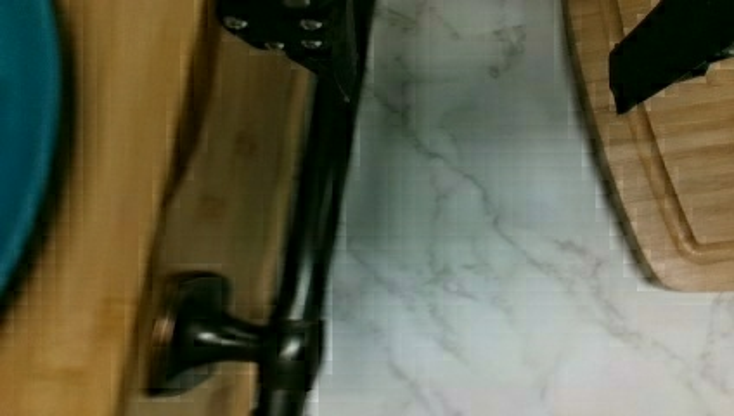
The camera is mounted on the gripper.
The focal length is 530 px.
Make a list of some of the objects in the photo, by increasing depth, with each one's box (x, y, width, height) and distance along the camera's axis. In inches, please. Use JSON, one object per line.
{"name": "teal plate", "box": [0, 0, 62, 295], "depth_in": 8.0}
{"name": "wooden cutting board", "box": [564, 0, 170, 291], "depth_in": 10.5}

